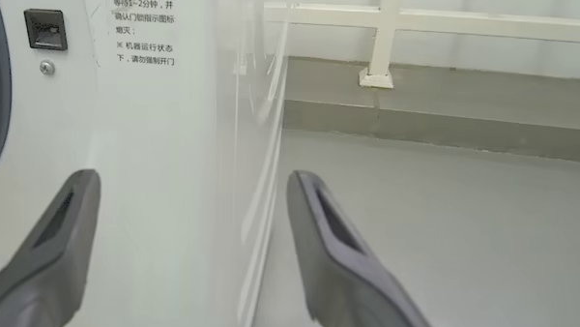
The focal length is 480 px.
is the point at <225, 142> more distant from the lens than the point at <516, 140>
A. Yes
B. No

B

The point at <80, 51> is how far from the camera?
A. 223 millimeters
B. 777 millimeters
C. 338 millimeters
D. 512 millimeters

A

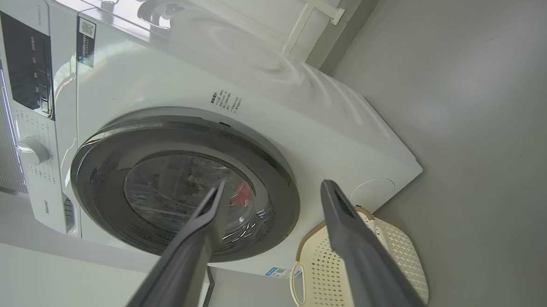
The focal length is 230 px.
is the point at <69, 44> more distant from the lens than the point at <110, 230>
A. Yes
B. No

B

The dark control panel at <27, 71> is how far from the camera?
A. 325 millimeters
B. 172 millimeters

A

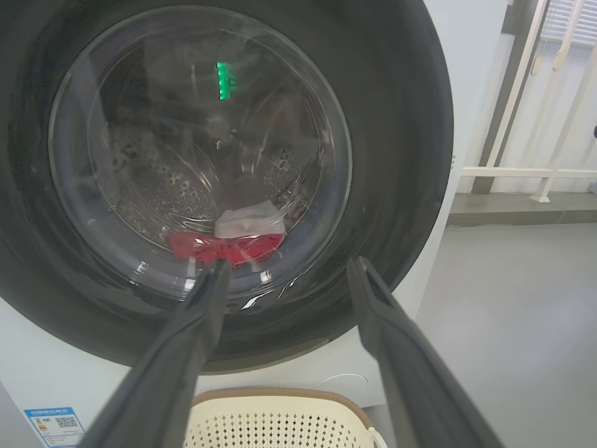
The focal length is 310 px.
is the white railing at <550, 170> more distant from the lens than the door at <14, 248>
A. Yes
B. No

A

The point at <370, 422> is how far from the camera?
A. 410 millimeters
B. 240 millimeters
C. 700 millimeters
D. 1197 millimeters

A

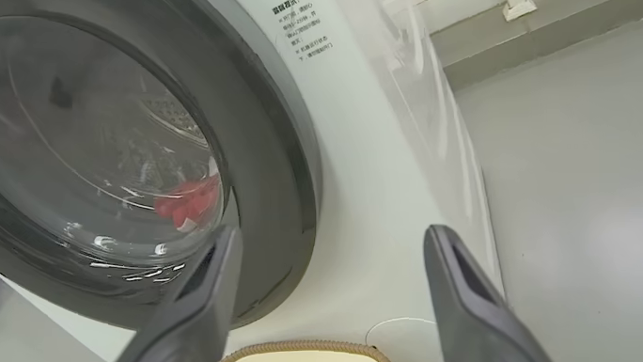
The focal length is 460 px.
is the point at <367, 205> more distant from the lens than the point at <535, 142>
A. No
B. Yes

A

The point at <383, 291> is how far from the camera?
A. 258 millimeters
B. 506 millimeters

B

